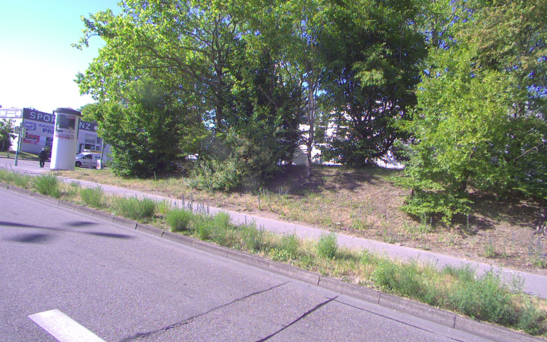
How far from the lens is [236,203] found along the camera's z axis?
12517mm

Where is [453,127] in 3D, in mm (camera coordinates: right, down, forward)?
(5081, -1165, 8766)

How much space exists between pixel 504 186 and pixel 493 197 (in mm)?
1517

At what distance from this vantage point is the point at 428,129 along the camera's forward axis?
10.2 meters

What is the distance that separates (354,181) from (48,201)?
11117 millimetres

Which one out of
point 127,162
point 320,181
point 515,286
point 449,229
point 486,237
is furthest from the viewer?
point 127,162

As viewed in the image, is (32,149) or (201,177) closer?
(201,177)

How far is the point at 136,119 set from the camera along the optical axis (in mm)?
16238

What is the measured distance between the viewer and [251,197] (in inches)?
516

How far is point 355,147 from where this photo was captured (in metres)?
15.9

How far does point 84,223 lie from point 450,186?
39.3 ft

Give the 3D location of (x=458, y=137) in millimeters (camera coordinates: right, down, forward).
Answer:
(5617, -966, 9432)

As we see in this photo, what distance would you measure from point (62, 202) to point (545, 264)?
13.3m

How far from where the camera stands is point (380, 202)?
11320 millimetres

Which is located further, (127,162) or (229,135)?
(127,162)

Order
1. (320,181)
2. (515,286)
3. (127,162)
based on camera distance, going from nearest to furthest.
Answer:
1. (515,286)
2. (320,181)
3. (127,162)

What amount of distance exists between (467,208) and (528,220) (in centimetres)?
185

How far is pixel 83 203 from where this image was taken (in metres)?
9.93

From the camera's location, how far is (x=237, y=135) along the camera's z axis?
1535 centimetres

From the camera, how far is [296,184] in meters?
13.9

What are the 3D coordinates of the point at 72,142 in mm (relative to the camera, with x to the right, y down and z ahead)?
(-13388, -1781, 21948)

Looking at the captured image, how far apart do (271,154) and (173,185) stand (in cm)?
507
